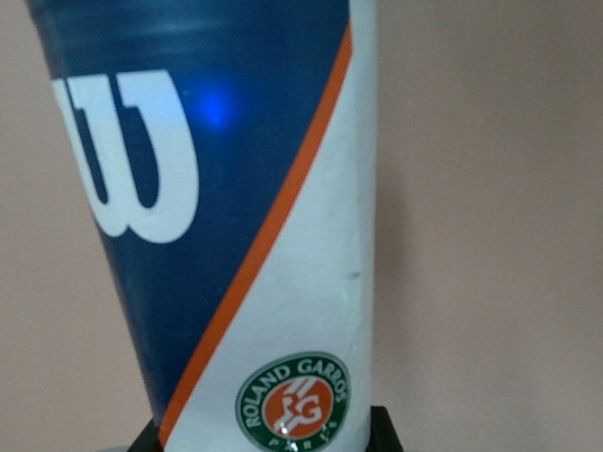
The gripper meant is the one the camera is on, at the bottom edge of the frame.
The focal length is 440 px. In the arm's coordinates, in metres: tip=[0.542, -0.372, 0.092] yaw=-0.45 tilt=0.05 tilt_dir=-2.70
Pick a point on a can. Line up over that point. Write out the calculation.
Can: pixel (219, 118)
Spot straight below the gripper: (274, 439)
Error right in the picture ≈ 0.001 m
Error up in the picture ≈ 0.099 m
Picture right, in the arm's axes = (cos(yaw), sin(yaw)) = (cos(-0.45), sin(-0.45)) = (0.900, -0.435)
Picture up, in the arm's axes = (-sin(yaw), cos(yaw)) = (0.435, 0.900)
Move = error right × picture right + error up × picture up = 0.001 × (0.900, -0.435) + 0.099 × (0.435, 0.900) = (0.044, 0.089) m
Goal = tip + move = (0.542, -0.372) + (0.044, 0.089) = (0.586, -0.283) m
Length of the move = √(0.044² + 0.089²) = 0.099 m
Lined up before the move (within 0.02 m)? 0.099 ≥ 0.02, so no
